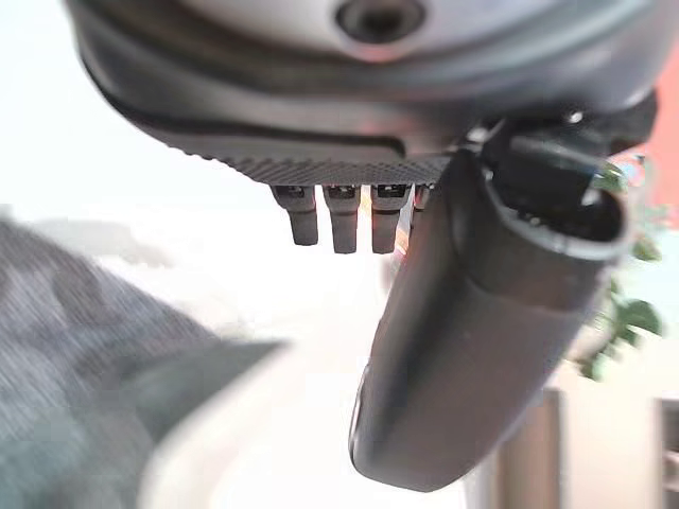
At what distance from the camera does the point at x=120, y=94 appear? -> 5.1 centimetres
What is the depth value of the point at x=407, y=318? -> 7.3 centimetres
Estimate, in the real 3D scene, the distance from the point at x=120, y=94 to the point at x=449, y=104. -> 5.2 centimetres
More than 10 centimetres between the camera and the point at x=448, y=162? -> no
Distance of the point at x=303, y=87 from the lens? -> 4.8 centimetres
